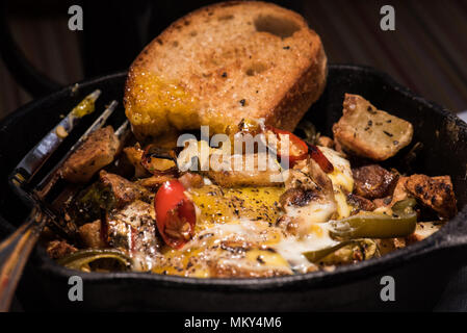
Is the green pepper slice at <378, 224> more in the foreground than the roasted potato chunk at <370, 130>? -> Yes.
From this vantage point, how far off is the browned potato cube at <92, 156>? Give it in cm. -> 31.3
the camera and the surface at <141, 79> more than 22 centimetres apart? -> Yes.
What's the distance to the surface at <166, 100> from the camera position? Give it in cm. -> 33.6
Distance of the surface at <204, 202> from the lens? Give it in cm. -> 29.0
How far is the fork tine at <48, 145> from where the picture was taken? Give it in cm. -> 32.8
Tell me the distance from the viewpoint to the surface at <382, 229>. Give it in cm. -> 28.2
Let me check the distance from the fork tine at <48, 145> to the browned potato cube at <92, 156>. Give it in cm. -> 2.7
